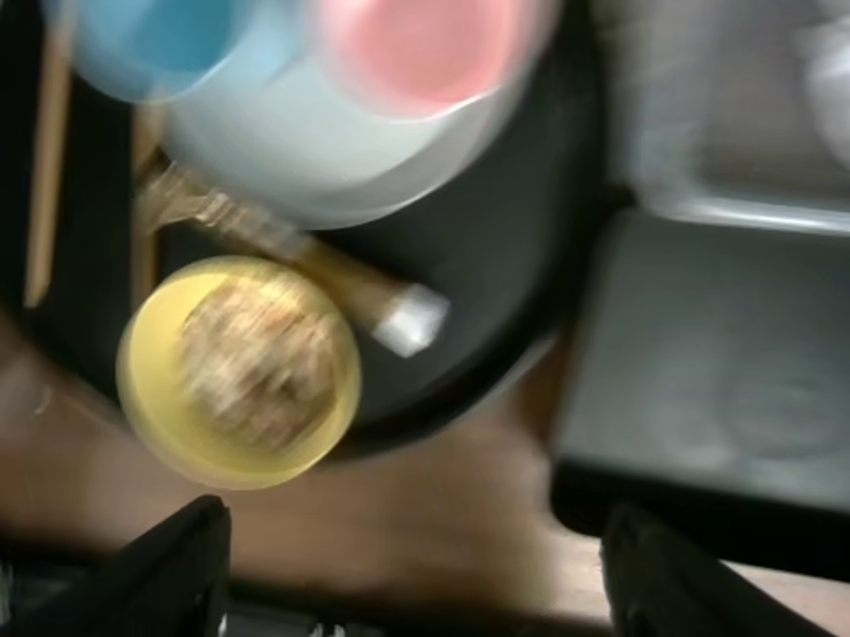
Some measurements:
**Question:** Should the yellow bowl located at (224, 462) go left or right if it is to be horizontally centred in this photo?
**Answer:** right

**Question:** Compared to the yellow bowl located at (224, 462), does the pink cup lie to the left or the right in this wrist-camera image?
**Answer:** right

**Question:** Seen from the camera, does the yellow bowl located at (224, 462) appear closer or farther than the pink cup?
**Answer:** farther

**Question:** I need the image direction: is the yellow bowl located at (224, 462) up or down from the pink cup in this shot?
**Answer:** down

